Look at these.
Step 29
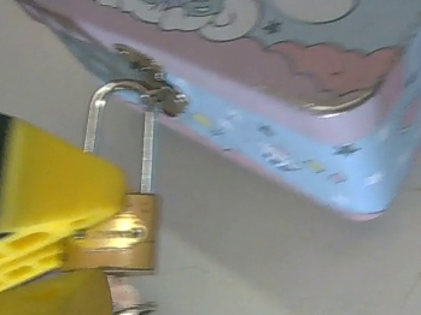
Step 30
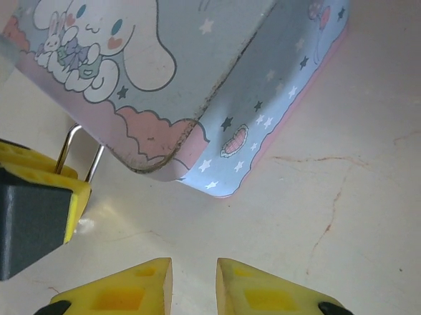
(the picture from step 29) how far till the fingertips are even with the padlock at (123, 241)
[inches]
2.0
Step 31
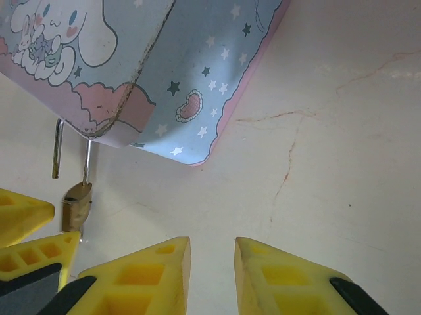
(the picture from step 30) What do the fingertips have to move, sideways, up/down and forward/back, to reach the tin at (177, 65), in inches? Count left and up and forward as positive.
(0.3, 2.4, 1.7)
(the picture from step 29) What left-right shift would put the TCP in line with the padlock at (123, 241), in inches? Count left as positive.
2.0
